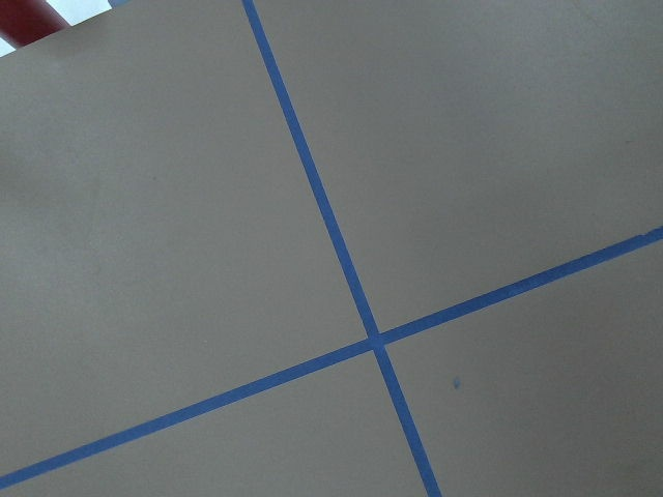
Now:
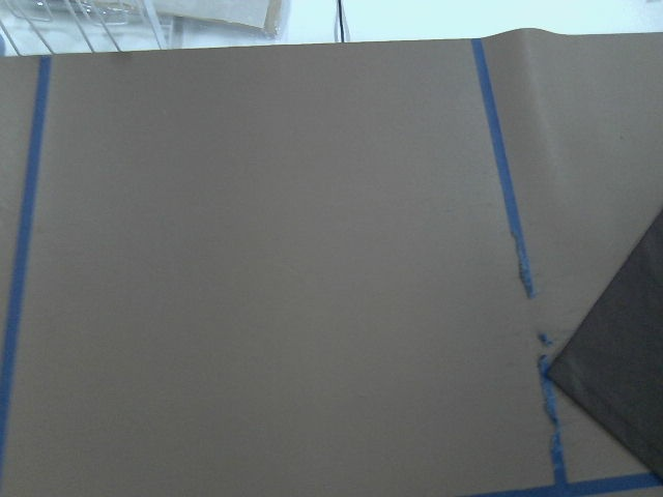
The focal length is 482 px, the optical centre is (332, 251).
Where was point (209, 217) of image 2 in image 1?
[463, 35]
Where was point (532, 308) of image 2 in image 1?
out of view
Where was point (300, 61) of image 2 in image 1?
out of view
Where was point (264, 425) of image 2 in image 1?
[586, 169]
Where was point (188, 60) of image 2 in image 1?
out of view
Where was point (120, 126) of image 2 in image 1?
out of view
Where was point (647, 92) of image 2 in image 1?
out of view
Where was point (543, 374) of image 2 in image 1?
out of view
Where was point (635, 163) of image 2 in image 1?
out of view
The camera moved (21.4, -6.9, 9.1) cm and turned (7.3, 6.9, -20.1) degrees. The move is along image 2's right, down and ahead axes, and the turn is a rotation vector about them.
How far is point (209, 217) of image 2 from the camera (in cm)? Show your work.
Match in image 1: (463, 35)
Lens distortion: small
Corrected for the turn = (463, 35) rotated by (-7.3, -6.9, 20.1) degrees = (450, 153)
Disparity in x = 450 - 209 = 241 px
Pixels from centre = 450 - 332 = 118 px
Depth = (focal length × move right - pixels from centre × move ahead) / disparity = (482 × 21.4 - 118 × 9.1) / 241 = (10314.8 - 1073.8) / 241 = 9241 / 241 = 38.3 cm
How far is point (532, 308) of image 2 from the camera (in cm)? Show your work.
Match in image 1: out of view, so can't triangulate
Depth by eye ≈ 38.6 cm
